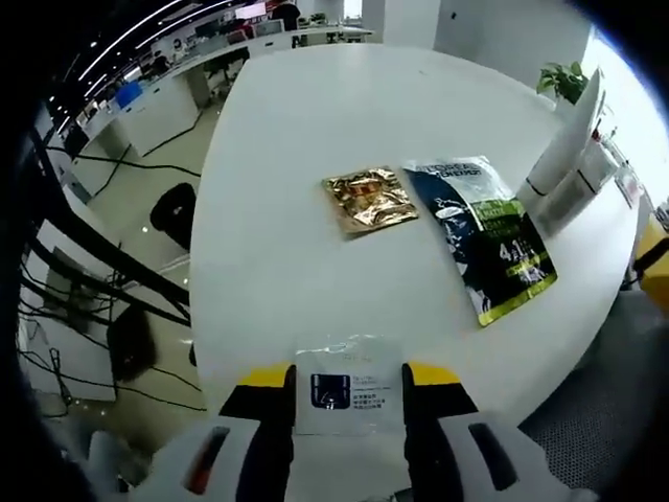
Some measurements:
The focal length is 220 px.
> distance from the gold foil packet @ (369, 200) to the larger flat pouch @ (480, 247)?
9.7 centimeters
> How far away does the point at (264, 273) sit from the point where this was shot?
14.6 centimeters
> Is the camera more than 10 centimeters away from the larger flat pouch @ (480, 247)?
yes
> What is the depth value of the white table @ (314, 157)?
19.7 centimeters
